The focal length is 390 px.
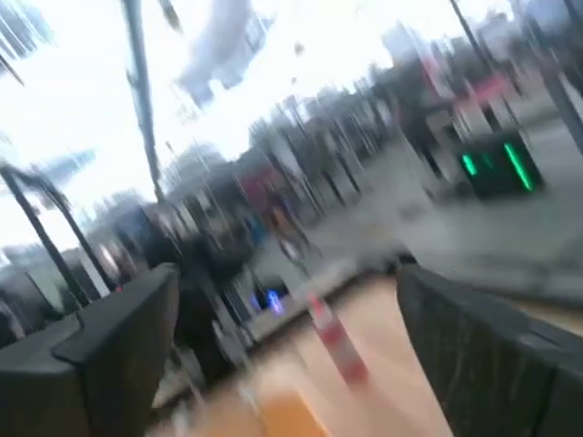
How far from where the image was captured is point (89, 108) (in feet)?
10.232

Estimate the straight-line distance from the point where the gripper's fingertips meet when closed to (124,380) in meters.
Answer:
0.053

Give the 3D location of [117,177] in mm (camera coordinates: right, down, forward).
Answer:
(-1581, -369, 3467)

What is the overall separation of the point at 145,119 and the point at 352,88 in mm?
2029

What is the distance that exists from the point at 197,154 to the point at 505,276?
107.12 inches

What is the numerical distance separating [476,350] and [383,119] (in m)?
4.094

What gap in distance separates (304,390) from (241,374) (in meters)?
0.204

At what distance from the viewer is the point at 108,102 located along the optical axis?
3.182m

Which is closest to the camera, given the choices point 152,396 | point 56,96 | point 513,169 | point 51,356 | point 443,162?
point 51,356

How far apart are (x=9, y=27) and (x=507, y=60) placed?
3730 millimetres

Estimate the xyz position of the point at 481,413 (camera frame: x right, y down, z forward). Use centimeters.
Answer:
(3.7, 3.9, 8.1)

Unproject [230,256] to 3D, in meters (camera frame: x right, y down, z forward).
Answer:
(-0.103, 0.064, 0.654)

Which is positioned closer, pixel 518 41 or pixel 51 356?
pixel 51 356

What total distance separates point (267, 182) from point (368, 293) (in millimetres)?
3388

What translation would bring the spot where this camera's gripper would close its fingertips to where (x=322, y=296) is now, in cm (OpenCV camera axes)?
(6.1, 14.6, 73.1)

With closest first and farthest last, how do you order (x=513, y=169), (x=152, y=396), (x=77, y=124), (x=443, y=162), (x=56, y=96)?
(x=152, y=396)
(x=56, y=96)
(x=77, y=124)
(x=513, y=169)
(x=443, y=162)

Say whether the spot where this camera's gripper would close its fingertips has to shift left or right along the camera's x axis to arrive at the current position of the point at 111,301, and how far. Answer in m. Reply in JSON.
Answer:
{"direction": "left", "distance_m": 0.037}

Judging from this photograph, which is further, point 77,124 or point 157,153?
point 157,153

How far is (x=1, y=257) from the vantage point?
2.435m

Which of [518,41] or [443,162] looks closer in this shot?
[518,41]

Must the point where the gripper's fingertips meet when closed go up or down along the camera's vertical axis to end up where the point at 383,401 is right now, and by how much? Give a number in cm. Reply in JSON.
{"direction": "down", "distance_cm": 18.9}

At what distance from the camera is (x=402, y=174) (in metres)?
4.065

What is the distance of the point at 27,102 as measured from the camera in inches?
111.95

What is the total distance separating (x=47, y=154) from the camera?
3.145m

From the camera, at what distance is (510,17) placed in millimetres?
3216

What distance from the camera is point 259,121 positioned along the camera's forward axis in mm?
4053

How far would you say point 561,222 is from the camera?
8.978 feet
